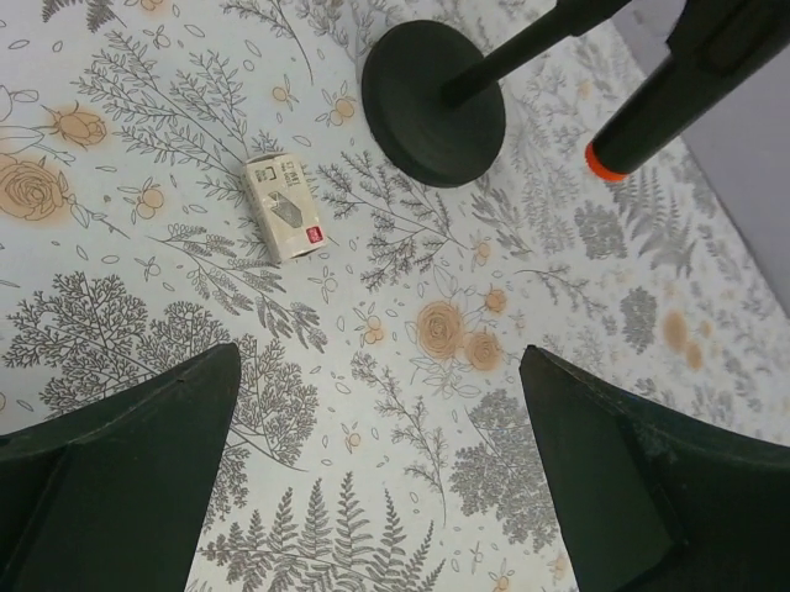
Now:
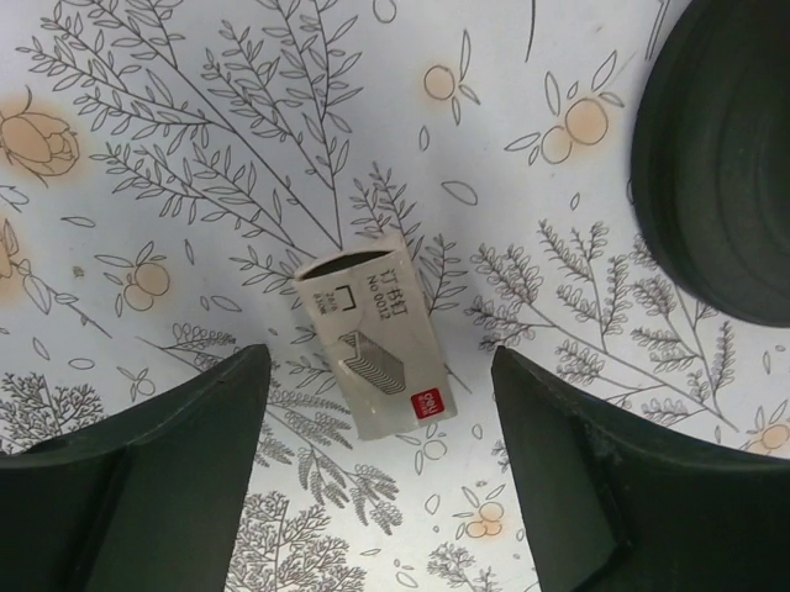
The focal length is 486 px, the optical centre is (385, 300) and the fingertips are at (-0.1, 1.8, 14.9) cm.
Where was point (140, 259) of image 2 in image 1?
[144, 187]
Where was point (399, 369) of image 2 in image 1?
[299, 214]
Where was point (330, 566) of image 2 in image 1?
[293, 389]
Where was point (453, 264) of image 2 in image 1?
[309, 175]
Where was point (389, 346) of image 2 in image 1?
[293, 200]
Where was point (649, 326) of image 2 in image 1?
[406, 197]
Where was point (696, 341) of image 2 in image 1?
[428, 203]
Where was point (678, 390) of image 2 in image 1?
[432, 230]
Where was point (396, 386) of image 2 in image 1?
[298, 223]
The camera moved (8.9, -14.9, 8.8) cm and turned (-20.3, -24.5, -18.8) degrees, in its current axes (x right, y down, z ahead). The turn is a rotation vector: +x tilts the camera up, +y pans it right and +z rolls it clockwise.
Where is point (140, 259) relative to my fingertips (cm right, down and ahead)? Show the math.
Match in image 1: (144, 187)
Lens distortion: small
With the camera's turn undone = (144, 187) rotated by (20.3, 24.5, 18.8) degrees = (428, -44)
Disparity in y = -44 - 259 = -303 px
Pixels from centre = -44 - 300 = -344 px
Depth = (focal length * move down - pixels from centre * move ahead) / disparity = (486 * (-14.9) - (-344) * 8.8) / (-303) = (-7241.4 - (-3027.2)) / (-303) = -4214.2 / (-303) = 13.9 cm
Right of the camera = (x - centre x) * depth / focal length = (140 - 385) * 13.9 / 486 = -7.0 cm
Down from the camera = (y - centre y) * depth / focal length = (259 - 300) * 13.9 / 486 = -1.2 cm
From the fingertips = (right, down, depth) - fingertips = (-7.0, -1.2, 13.9) - (-0.1, 1.8, 14.9) = (-6.9, -3.0, -1.0) cm
Is that point where the fingertips would close? no
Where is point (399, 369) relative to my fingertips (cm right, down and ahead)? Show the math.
Match in image 1: (299, 214)
Lens distortion: small
With the camera's turn undone = (299, 214) rotated by (20.3, 24.5, 18.8) degrees = (584, 19)
Disparity in y = 19 - 369 = -350 px
Pixels from centre = 19 - 300 = -281 px
Depth = (focal length * move down - pixels from centre * move ahead) / disparity = (486 * (-14.9) - (-281) * 8.8) / (-350) = (-7241.4 - (-2472.8)) / (-350) = -4768.6 / (-350) = 13.6 cm
Right of the camera = (x - centre x) * depth / focal length = (399 - 385) * 13.6 / 486 = 0.4 cm
Down from the camera = (y - centre y) * depth / focal length = (369 - 300) * 13.6 / 486 = 1.9 cm
From the fingertips = (right, down, depth) - fingertips = (0.4, 1.9, 13.6) - (-0.1, 1.8, 14.9) = (0.5, 0.1, -1.3) cm
Is that point where the fingertips would close? yes
